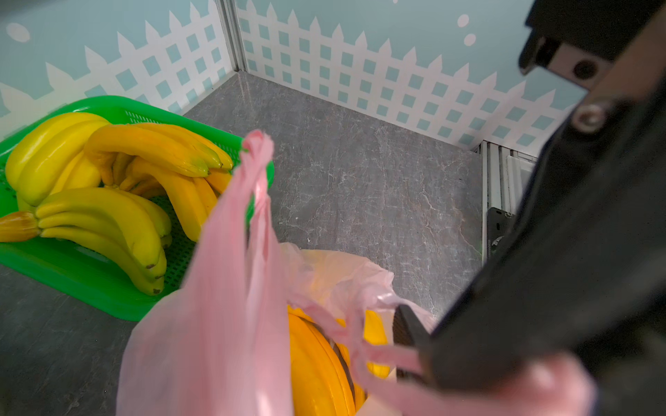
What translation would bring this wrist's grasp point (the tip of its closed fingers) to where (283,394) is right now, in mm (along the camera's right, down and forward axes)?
(-19, 15, -11)

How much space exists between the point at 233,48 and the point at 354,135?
1.459 feet

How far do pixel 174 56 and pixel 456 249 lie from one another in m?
0.724

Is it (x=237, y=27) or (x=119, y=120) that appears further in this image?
(x=237, y=27)

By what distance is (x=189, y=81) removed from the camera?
597 millimetres

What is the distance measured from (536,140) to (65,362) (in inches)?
36.25

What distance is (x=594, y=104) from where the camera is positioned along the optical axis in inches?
2.39

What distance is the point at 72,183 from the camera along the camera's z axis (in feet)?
1.110

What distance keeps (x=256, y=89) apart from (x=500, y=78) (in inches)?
23.36

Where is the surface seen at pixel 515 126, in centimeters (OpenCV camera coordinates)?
(43.0, -16.8, 55.9)

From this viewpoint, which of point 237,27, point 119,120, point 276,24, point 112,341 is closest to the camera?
point 112,341

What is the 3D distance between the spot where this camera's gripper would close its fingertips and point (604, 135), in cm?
10.2

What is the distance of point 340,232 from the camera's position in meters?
0.423

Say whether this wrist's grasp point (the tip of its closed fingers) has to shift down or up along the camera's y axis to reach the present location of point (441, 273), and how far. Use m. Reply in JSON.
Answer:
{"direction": "down", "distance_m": 0.065}

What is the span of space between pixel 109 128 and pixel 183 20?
0.369m

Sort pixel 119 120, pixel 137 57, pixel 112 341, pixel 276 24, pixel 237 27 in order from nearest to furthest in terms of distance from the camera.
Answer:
1. pixel 112 341
2. pixel 119 120
3. pixel 137 57
4. pixel 276 24
5. pixel 237 27

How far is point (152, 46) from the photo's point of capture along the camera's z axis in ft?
1.597

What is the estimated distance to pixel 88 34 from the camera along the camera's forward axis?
39.0cm

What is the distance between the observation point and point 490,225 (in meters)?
0.452

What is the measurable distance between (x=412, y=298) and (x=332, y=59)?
0.564 metres

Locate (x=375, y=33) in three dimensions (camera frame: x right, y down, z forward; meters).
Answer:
(0.089, -0.361, 0.531)

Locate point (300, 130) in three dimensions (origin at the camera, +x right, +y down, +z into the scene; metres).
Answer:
(-0.087, -0.162, 0.566)

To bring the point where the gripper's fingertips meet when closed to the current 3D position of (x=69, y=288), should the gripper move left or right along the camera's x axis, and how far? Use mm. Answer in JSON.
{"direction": "left", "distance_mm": 282}

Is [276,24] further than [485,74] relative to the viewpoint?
Yes

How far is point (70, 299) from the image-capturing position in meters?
0.323

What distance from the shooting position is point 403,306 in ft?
0.296
